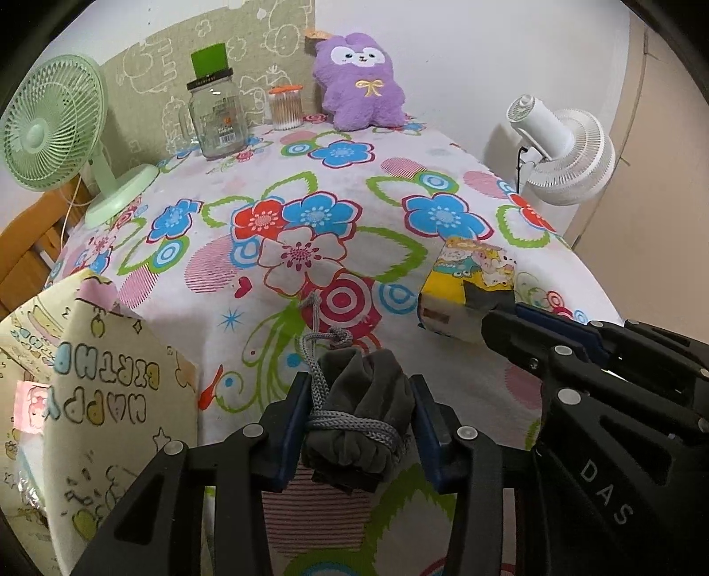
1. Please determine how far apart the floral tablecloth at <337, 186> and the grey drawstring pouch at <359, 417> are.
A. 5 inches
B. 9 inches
B
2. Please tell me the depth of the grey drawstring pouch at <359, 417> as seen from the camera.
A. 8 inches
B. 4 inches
B
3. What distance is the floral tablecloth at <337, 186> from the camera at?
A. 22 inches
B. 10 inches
B
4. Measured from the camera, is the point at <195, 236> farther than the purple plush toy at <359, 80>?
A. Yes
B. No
B
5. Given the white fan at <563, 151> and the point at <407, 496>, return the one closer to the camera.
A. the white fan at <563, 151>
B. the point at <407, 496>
B
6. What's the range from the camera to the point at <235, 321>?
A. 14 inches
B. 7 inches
B
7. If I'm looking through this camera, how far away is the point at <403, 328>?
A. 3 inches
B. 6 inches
B
